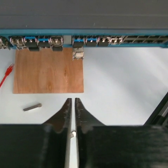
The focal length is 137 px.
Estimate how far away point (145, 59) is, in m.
0.489
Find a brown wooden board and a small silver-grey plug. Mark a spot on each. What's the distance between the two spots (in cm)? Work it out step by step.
Brown wooden board: at (49, 70), depth: about 44.2 cm
Small silver-grey plug: at (78, 53), depth: about 17.3 cm
Difference in the image plane: about 8.7 cm
Depth difference = 44.2 - 17.3 = 26.9 cm
Distance = sqrt(difference in the image plane^2 + depth difference^2) = sqrt(8.7^2 + 26.9^2) = 28.3 cm
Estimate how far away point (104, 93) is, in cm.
45.8
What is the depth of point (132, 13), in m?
0.153
